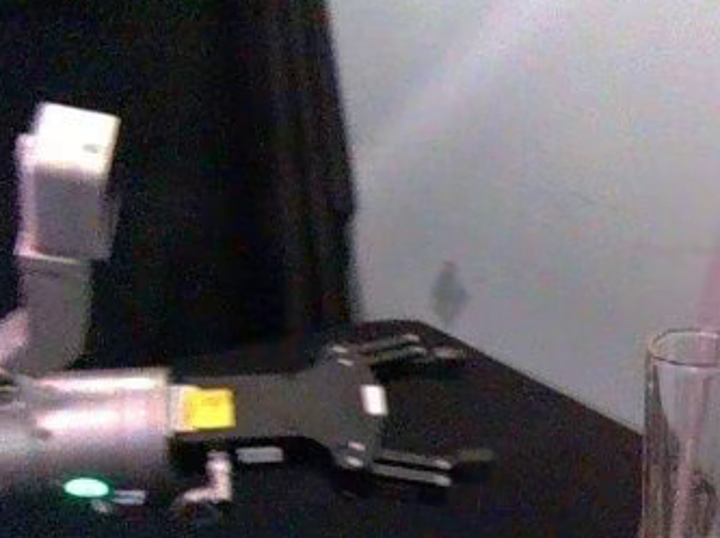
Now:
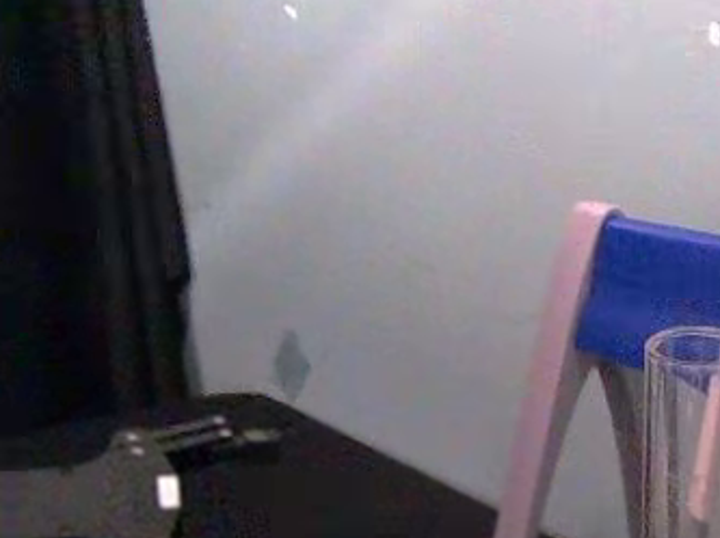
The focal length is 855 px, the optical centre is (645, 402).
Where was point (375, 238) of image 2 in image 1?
[535, 173]
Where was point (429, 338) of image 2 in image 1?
[585, 269]
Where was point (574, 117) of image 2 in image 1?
out of view
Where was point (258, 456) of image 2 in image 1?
[444, 373]
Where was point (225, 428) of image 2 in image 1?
[418, 345]
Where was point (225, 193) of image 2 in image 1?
[391, 130]
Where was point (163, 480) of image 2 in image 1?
[368, 390]
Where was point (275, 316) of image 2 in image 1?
[436, 248]
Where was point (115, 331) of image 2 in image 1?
[291, 261]
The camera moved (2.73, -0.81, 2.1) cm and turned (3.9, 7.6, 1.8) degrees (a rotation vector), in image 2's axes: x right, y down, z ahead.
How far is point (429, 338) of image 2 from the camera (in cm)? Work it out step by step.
In image 1: (585, 269)
Lens distortion: small
With the camera's turn undone = (585, 269) rotated by (-3.9, -7.6, -1.8) degrees = (467, 330)
Disparity in x = 467 − 429 = 38 px
Pixels from centre = 467 − 645 = -178 px
Depth = (focal length × move right − pixels from centre × move ahead) ÷ disparity = (855 × 2.73 − (-178) × 2.1) ÷ 38 = (2334.15 − (-373.8)) ÷ 38 = 2707.95 ÷ 38 = 71.3 cm
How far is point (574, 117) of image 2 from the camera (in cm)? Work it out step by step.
In image 1: out of view, so can't triangulate
Depth by eye ≈ 55.6 cm
